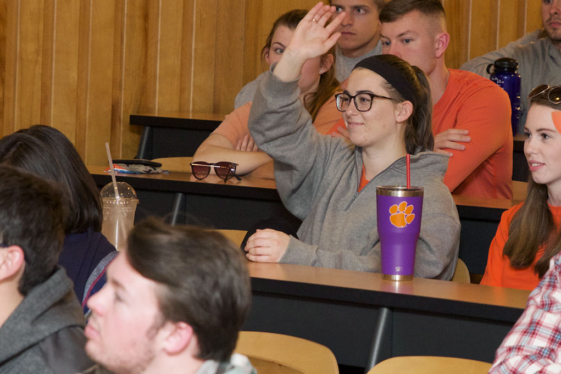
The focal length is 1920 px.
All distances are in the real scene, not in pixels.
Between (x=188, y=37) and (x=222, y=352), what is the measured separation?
736 centimetres

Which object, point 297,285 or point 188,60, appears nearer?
point 297,285

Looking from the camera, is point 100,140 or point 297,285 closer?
point 297,285

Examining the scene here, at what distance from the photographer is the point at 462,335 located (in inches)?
172

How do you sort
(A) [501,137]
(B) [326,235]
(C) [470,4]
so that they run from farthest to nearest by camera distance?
(C) [470,4]
(A) [501,137]
(B) [326,235]

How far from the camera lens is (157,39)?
31.1ft

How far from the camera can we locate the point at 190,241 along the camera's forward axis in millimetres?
2437

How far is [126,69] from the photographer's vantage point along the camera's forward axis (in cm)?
925

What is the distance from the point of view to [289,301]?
189 inches

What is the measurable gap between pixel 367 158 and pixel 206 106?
4459mm

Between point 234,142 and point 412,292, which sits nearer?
point 412,292

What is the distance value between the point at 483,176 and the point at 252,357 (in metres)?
3.37

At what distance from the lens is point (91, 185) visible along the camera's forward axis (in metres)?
4.52

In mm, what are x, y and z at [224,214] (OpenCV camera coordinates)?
(-203, 100, 6960)

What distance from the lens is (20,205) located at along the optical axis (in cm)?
317

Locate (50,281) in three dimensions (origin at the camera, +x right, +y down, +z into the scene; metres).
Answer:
(-0.38, 0.16, 3.18)

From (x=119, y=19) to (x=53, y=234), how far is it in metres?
5.93

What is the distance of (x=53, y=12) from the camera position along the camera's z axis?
8.39m

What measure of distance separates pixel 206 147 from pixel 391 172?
6.82 feet

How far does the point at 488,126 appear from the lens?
22.4ft

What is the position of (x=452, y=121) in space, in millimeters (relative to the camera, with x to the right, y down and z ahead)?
(642, -244, 7147)

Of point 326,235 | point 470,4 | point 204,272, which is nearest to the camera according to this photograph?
point 204,272

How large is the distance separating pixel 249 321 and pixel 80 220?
0.64 metres
